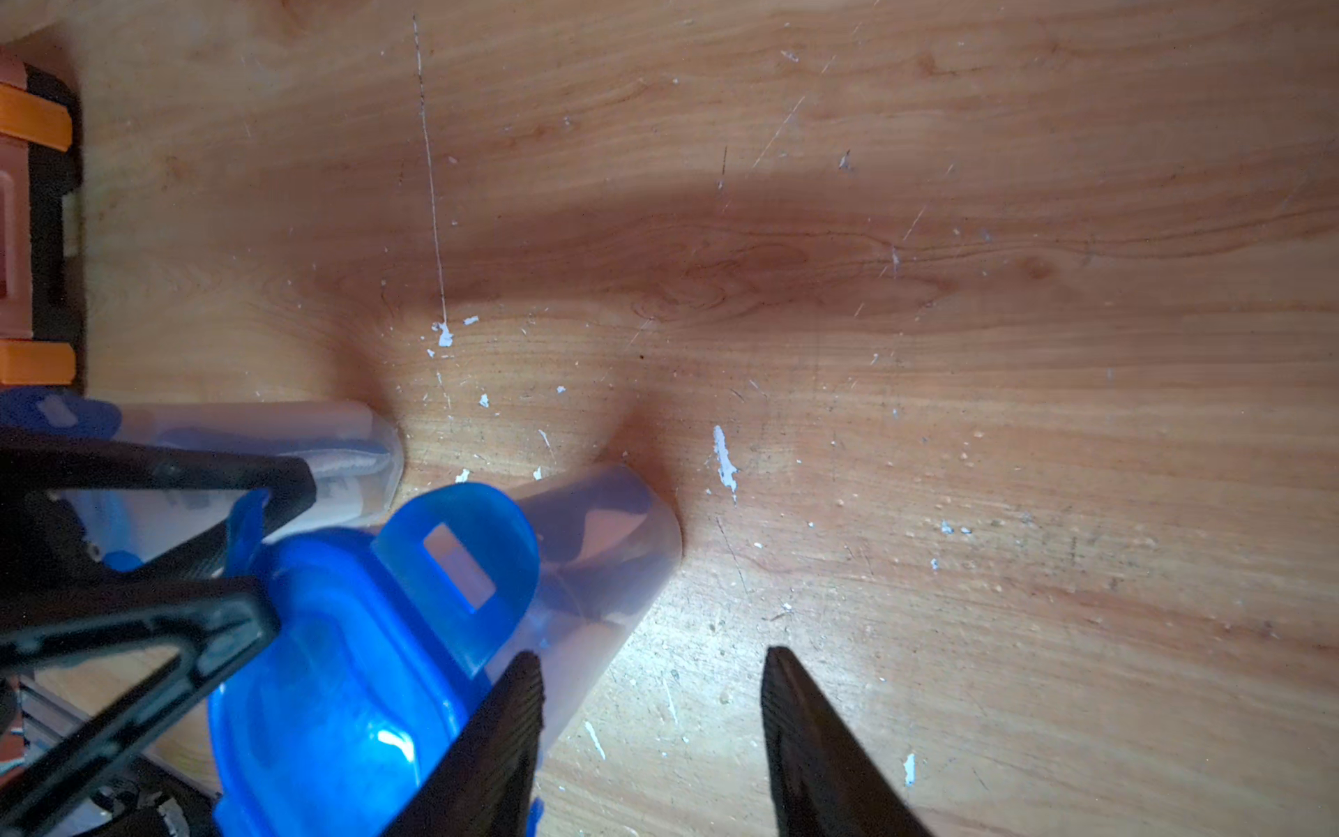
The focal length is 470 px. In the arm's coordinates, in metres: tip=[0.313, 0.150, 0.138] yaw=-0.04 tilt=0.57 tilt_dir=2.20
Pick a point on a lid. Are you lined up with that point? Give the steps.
Lid: at (337, 722)
Where the gripper would land: (761, 523)
Offset right in the picture ≈ -0.082 m
Offset up in the picture ≈ -0.023 m
Picture right, in the arm's axes = (cos(yaw), sin(yaw)) = (cos(-0.04), sin(-0.04)) = (0.999, -0.040)
Picture up, in the arm's axes = (-sin(yaw), cos(yaw)) = (0.040, 0.999)
Move = offset right × picture right + offset up × picture up = -0.082 × (0.999, -0.040) + (-0.023) × (0.040, 0.999) = (-0.083, -0.020) m
Target = tip + move = (0.313, 0.150) + (-0.083, -0.020) = (0.230, 0.130) m
Distance to move = √((-0.083)² + (-0.020)²) = 0.085 m
Lined up (within 0.02 m)? 0.085 ≥ 0.02, so no
